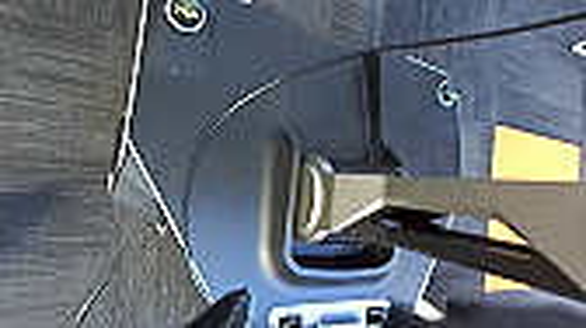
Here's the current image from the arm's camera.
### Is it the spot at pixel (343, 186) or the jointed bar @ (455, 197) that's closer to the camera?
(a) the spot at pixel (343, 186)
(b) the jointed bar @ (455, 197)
b

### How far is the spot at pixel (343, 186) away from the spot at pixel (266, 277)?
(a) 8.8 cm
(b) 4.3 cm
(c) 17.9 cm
c

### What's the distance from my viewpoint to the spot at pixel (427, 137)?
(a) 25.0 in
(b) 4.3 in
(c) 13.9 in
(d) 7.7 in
a

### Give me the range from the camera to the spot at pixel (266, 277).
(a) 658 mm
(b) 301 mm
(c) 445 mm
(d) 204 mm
c

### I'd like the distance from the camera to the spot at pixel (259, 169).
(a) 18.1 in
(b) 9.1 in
a

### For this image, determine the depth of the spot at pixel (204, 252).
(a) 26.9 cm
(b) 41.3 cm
b

